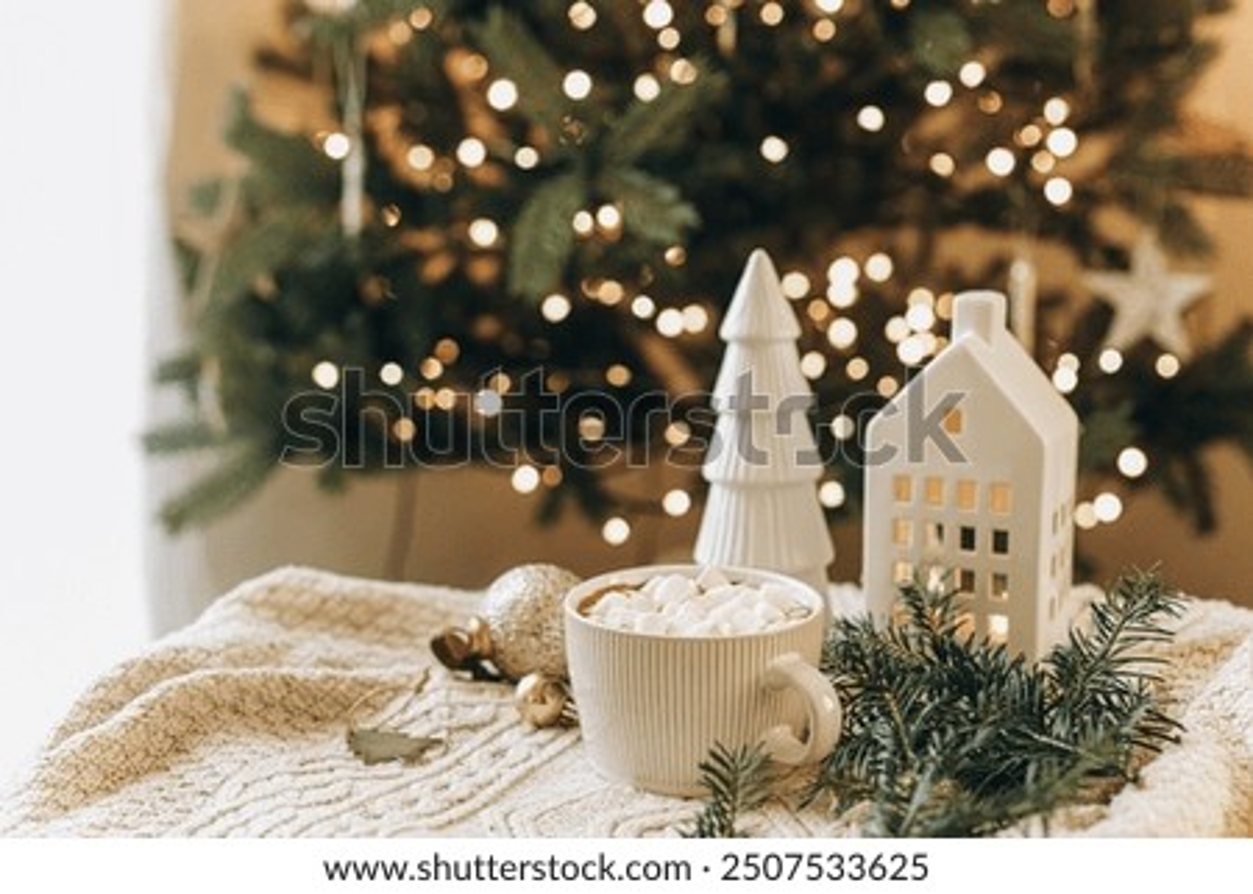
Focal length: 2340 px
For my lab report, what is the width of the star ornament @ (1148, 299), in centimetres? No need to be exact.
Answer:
9 centimetres.
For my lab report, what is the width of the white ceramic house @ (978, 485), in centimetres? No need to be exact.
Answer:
10 centimetres.
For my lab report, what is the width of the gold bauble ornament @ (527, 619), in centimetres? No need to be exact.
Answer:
6 centimetres.
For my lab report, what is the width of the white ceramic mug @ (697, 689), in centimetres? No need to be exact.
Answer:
12 centimetres.
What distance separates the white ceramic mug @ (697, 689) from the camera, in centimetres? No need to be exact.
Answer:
107 centimetres.
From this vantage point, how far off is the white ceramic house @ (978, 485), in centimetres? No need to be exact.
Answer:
117 centimetres.
